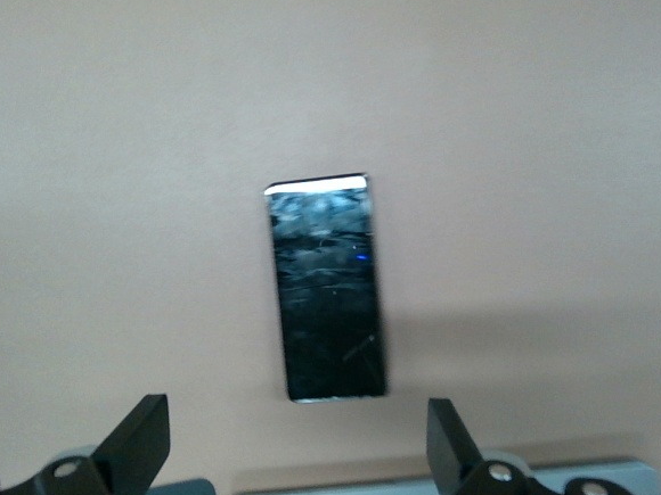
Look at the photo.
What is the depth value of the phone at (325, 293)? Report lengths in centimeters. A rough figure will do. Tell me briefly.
Along the camera's viewing axis, the phone at (325, 293) is 31 centimeters out.
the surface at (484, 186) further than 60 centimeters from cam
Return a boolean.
False
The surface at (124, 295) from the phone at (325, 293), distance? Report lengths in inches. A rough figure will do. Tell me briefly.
The Euclidean distance from the surface at (124, 295) to the phone at (325, 293) measures 6 inches.
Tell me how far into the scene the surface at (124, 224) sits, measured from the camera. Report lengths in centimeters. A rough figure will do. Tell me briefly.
From the viewpoint of this photo, the surface at (124, 224) is 33 centimeters away.
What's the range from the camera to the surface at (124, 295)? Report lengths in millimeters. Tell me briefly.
The surface at (124, 295) appears at a camera distance of 329 millimeters.
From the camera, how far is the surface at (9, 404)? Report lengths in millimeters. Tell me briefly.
Along the camera's viewing axis, the surface at (9, 404) is 338 millimeters out.
